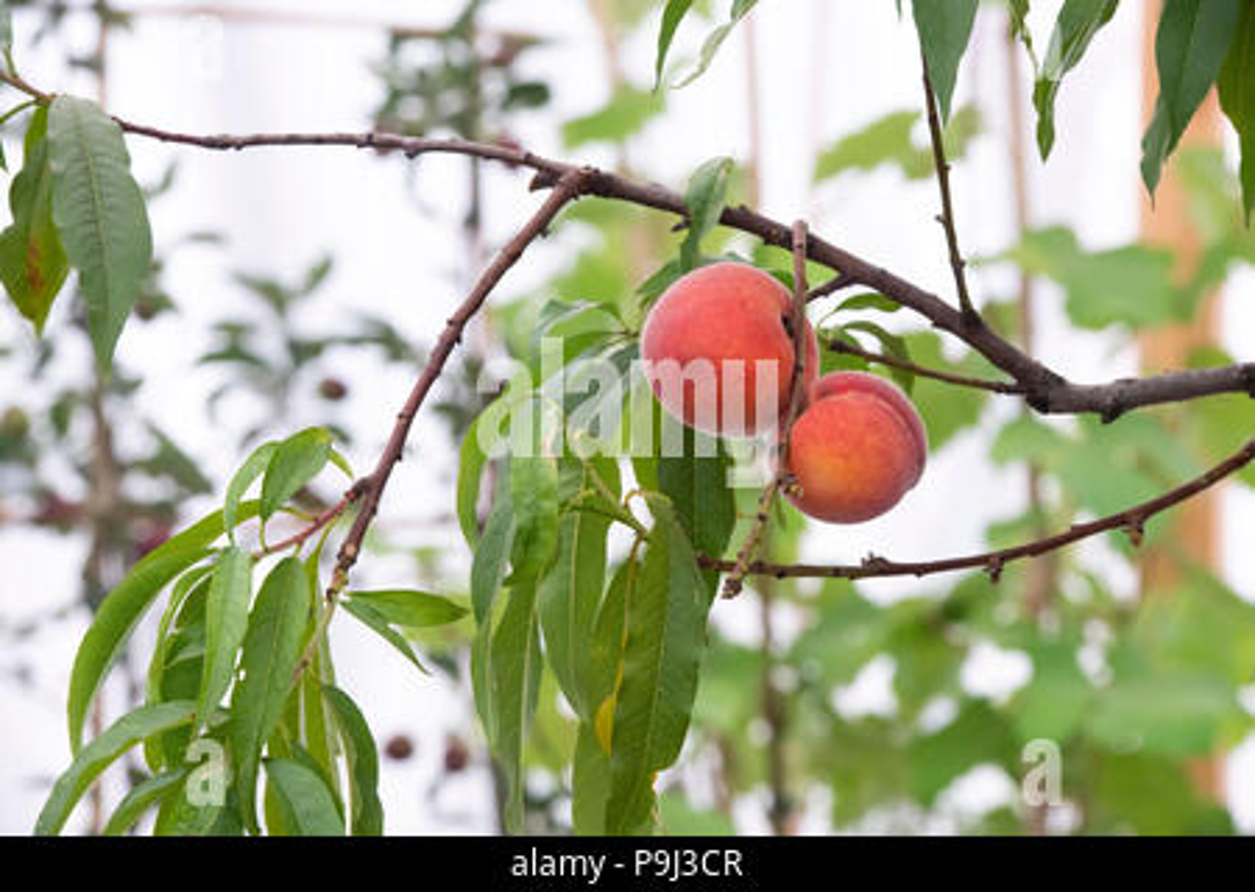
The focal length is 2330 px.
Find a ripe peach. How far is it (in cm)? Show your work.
Location: (723, 349)
Opposite edges: (709, 266), (740, 436)
Span in the image = √((740 - 709)² + (436 - 266)²) = 173 px
Actual span ≈ 6.6 cm
Distance = focal length × actual span / span in the image = 2330 × 6.6 / 173 = 88.9 cm
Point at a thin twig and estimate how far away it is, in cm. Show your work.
Location: (430, 380)
Opposite edges: (297, 670), (575, 168)
Span in the image = √((575 - 297)² + (670 - 168)²) = 574 px
Actual span ≈ 21.2 cm
Distance = focal length × actual span / span in the image = 2330 × 21.2 / 574 = 86.1 cm
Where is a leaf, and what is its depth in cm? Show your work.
Location: (656, 667)
Opposite edges: (631, 829), (670, 505)
Span in the image = √((670 - 631)² + (829 - 505)²) = 326 px
Actual span ≈ 11.9 cm
Distance = focal length × actual span / span in the image = 2330 × 11.9 / 326 = 85.1 cm
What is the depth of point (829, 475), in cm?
91.6
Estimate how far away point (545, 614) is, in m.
0.904
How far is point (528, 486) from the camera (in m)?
0.804
